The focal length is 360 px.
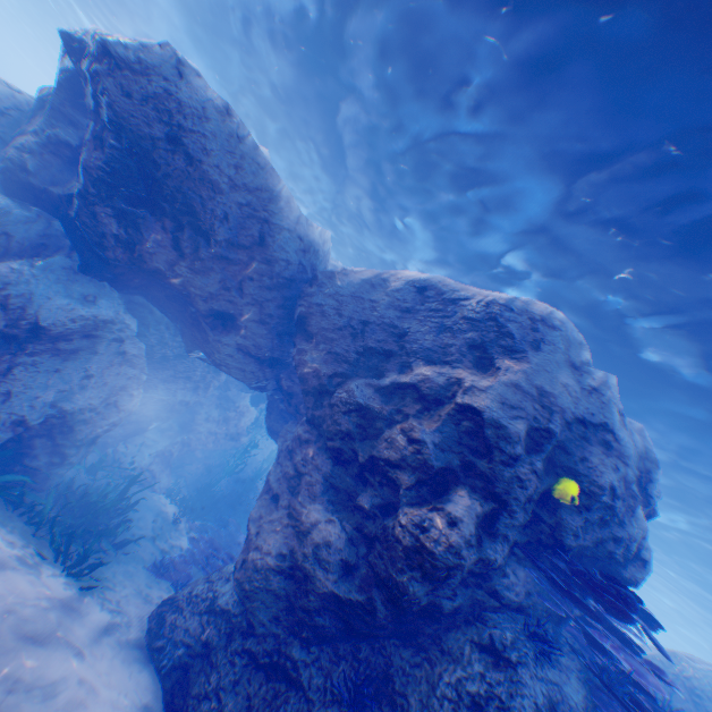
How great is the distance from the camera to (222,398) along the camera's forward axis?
14.2 meters

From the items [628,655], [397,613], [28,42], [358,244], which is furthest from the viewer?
[28,42]

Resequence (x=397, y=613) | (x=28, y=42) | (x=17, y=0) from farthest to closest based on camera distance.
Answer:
(x=28, y=42) > (x=17, y=0) > (x=397, y=613)

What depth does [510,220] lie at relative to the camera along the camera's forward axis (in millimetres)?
9450

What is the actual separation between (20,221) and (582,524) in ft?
35.1

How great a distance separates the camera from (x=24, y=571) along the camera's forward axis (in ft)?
17.1

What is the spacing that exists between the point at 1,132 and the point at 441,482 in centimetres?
1038

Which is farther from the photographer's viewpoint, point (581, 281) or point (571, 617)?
point (581, 281)

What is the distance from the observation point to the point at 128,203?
6370 millimetres

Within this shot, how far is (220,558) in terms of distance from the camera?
381 inches

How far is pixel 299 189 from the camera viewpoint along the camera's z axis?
17.9 metres

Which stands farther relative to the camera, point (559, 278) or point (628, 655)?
point (559, 278)

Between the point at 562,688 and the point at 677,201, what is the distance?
25.5ft

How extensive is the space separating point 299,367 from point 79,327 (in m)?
4.11

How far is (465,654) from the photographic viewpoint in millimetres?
4743

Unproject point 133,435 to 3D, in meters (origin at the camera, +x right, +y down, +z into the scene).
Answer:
(-6.95, 2.50, 11.32)

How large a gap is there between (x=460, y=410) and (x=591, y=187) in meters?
5.49

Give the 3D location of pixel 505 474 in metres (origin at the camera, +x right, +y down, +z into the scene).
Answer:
(2.09, 1.66, 5.07)

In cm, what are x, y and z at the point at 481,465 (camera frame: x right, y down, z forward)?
(180, 157, 519)

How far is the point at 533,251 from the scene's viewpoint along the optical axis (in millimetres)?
9713

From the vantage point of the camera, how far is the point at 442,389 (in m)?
5.87

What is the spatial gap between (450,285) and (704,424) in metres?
9.07

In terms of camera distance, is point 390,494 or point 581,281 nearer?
point 390,494
